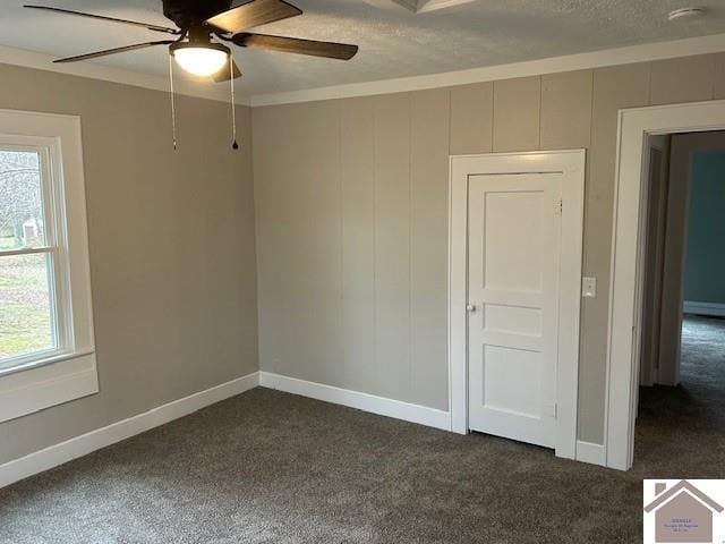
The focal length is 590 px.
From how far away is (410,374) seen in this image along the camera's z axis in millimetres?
4297

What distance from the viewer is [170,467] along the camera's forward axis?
358cm

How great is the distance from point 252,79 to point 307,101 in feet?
1.81

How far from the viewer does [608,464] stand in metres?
3.53

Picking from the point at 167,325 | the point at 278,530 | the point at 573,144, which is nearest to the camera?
the point at 278,530

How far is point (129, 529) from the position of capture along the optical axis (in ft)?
9.62

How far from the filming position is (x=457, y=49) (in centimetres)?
321

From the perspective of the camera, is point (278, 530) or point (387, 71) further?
point (387, 71)

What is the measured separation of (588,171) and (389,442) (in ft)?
7.01

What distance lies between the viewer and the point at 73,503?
10.4 feet

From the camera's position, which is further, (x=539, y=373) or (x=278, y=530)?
(x=539, y=373)

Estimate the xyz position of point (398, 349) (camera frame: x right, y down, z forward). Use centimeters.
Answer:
(26, 57, 434)

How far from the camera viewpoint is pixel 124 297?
3.95m

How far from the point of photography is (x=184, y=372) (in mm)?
4418

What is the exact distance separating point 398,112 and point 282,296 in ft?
5.87

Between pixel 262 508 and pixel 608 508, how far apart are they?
71.6 inches

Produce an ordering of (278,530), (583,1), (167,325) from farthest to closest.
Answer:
1. (167,325)
2. (278,530)
3. (583,1)

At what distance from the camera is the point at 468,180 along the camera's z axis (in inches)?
152

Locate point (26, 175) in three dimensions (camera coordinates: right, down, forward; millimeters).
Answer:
(-1957, -564, 3414)

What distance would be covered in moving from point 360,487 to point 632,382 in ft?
5.60

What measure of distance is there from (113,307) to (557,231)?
9.51 ft

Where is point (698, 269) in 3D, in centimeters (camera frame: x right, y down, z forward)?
(457, -4, 797)

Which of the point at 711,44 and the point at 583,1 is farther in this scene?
the point at 711,44
